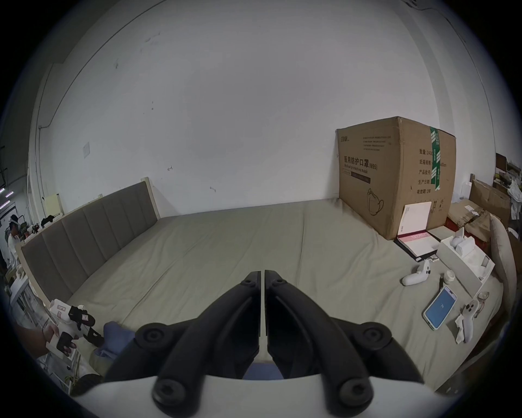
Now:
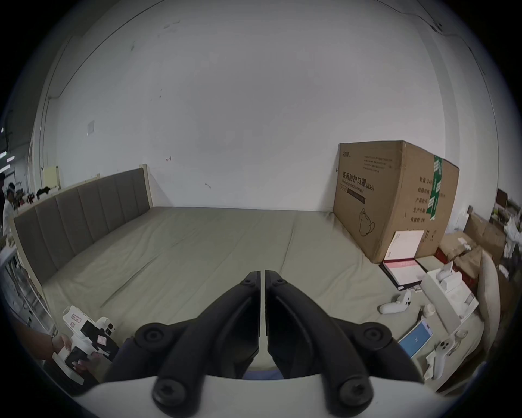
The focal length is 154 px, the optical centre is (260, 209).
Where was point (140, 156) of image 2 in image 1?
[140, 170]
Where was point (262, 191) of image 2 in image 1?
[267, 187]
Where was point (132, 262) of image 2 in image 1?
[149, 274]
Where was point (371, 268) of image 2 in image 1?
[387, 244]
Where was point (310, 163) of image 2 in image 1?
[310, 153]
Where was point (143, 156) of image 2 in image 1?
[144, 169]
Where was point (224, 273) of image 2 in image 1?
[244, 270]
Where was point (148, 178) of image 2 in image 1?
[151, 191]
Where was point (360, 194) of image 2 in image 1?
[364, 175]
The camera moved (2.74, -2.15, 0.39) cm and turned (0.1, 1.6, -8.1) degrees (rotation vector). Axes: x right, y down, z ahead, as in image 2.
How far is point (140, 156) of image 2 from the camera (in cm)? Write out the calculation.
In image 1: (140, 170)
Lens distortion: too large to triangulate
Depth ≈ 102.7 cm
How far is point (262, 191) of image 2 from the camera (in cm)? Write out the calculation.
In image 1: (267, 187)
Lens distortion: small
With the camera's turn undone = (267, 187) rotated by (-0.1, -1.6, 8.1) degrees = (266, 188)
Parallax in x = 266 − 262 = 4 px, too small to triangulate
Depth ≈ 107.5 cm
